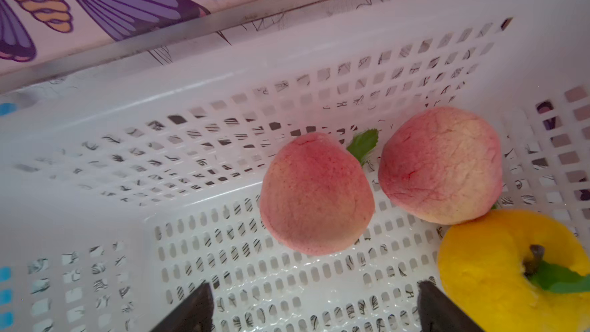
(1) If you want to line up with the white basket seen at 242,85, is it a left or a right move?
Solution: left
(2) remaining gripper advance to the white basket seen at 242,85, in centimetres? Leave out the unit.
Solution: 4.3
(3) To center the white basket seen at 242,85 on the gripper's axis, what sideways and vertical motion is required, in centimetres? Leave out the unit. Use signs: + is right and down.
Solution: -3.3, -7.4
